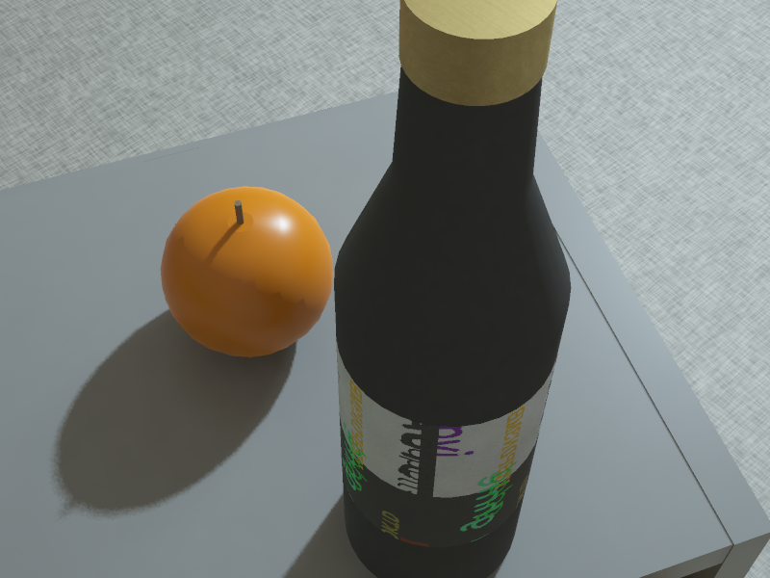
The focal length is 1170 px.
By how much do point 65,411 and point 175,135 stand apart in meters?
0.766

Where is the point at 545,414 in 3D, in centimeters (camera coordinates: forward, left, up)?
(43.2, -5.9, -4.6)

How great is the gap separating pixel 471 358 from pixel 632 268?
32.46 inches

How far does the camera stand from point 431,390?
28.4cm

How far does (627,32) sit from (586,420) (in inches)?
35.82

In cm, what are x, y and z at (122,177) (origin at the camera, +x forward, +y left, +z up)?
(49.8, 11.2, 4.7)

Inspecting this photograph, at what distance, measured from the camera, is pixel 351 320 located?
286 millimetres

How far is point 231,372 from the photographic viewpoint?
441 millimetres

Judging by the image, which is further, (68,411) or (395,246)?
(68,411)

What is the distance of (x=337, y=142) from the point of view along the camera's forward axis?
511 millimetres

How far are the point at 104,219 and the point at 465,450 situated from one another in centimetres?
23.4

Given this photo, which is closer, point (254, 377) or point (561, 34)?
point (254, 377)

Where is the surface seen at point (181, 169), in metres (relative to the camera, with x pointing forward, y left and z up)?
(0.501, 0.087, 0.051)

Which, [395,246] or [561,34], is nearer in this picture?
[395,246]

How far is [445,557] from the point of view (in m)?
0.365

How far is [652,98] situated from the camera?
1.201 m

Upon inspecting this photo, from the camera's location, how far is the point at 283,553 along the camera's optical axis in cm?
39.9

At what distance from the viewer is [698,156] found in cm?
115.5

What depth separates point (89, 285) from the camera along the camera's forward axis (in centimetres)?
46.4

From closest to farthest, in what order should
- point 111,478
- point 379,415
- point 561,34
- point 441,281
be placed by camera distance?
point 441,281
point 379,415
point 111,478
point 561,34

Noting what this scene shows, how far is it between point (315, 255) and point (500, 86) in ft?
0.658

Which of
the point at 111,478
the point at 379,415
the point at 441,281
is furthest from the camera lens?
the point at 111,478

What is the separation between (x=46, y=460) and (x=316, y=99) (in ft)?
2.689
